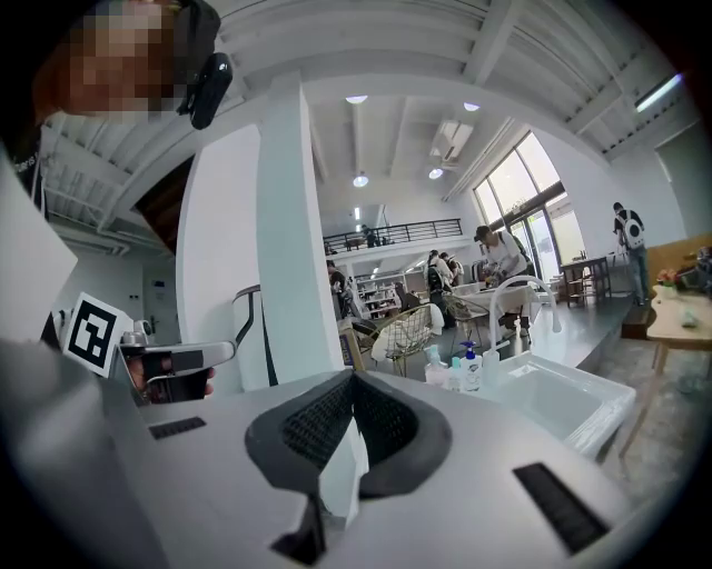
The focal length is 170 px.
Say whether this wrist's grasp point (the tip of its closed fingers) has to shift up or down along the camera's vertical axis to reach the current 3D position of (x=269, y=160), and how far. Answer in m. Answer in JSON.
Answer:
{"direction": "up", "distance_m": 0.589}

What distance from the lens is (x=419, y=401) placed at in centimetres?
6.6

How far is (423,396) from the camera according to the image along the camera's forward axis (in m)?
0.071

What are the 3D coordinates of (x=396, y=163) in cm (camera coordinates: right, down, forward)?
(153.1, -464.5, 538.4)

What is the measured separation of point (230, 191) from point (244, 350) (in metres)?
1.483

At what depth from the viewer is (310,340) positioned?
20.22 inches

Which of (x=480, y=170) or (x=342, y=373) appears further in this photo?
(x=480, y=170)

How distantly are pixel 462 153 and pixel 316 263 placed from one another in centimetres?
693.1

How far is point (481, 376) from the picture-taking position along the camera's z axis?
1.417 ft

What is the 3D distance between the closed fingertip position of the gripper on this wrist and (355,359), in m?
0.934

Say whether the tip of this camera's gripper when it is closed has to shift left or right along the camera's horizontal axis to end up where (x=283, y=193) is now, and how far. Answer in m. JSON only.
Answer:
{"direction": "left", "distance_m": 0.264}

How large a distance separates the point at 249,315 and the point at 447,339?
255.0 cm

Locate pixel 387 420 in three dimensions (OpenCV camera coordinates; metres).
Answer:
(0.016, 0.069, 0.072)

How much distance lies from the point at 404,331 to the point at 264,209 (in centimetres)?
98.2

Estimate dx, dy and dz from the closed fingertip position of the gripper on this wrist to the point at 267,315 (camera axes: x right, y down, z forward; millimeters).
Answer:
(-289, 41, 414)

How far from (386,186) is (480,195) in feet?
12.090

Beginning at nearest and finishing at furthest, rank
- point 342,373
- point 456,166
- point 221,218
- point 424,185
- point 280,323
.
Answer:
point 342,373
point 280,323
point 221,218
point 456,166
point 424,185

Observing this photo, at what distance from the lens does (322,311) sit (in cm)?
52.1

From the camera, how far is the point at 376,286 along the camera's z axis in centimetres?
649.3

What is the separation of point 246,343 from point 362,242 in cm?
583.6

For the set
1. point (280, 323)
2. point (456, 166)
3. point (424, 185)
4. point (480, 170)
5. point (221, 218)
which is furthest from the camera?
point (424, 185)

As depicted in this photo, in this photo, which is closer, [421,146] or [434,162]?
[421,146]

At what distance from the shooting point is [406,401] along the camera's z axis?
6.6 centimetres

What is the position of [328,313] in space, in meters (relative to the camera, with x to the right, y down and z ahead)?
(-0.100, 0.099, 0.607)

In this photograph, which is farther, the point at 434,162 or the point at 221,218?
the point at 434,162

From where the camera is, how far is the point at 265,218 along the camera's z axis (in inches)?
21.40

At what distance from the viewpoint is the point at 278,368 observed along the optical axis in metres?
0.509
